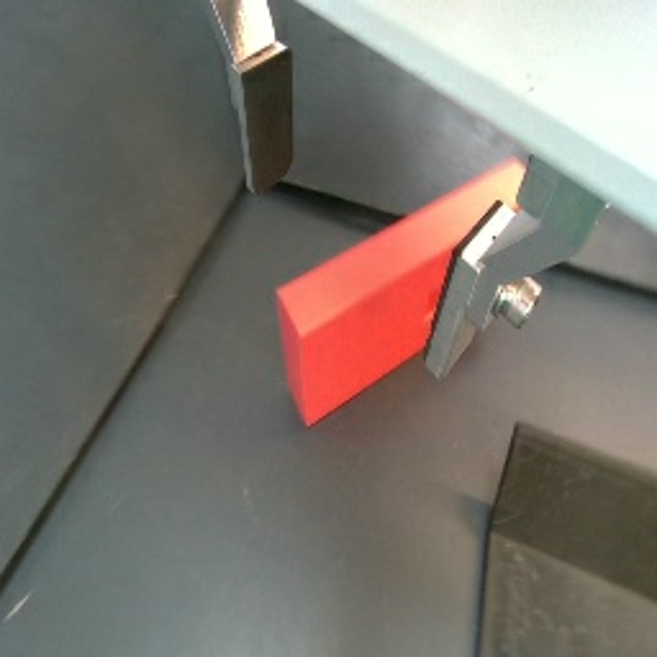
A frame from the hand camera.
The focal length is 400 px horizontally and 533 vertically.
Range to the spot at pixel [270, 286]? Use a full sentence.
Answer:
Looking through the camera, the spot at pixel [270, 286] is about 27.3 cm away.
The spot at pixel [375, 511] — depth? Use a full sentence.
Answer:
The z-distance from the camera to the spot at pixel [375, 511] is 20.0 cm.
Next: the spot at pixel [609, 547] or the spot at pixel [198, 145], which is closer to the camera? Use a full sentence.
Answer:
In this photo, of the spot at pixel [609, 547] and the spot at pixel [198, 145], the one closer to the camera is the spot at pixel [609, 547].
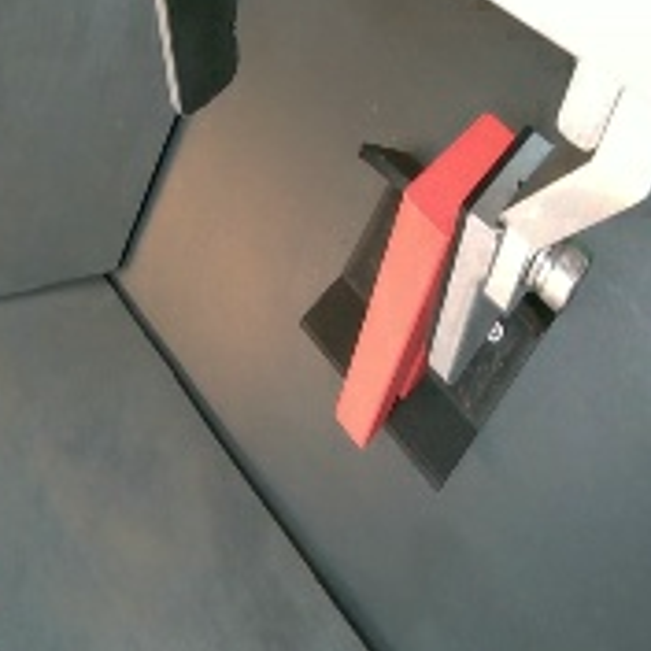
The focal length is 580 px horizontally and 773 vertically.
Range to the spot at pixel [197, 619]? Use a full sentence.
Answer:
Looking through the camera, the spot at pixel [197, 619] is about 42.0 cm away.
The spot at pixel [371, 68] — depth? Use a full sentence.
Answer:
The z-distance from the camera to the spot at pixel [371, 68] is 38.5 cm.
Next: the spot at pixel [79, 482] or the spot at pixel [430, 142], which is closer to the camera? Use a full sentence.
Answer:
In this photo, of the spot at pixel [79, 482] and the spot at pixel [430, 142], the one closer to the camera is the spot at pixel [430, 142].
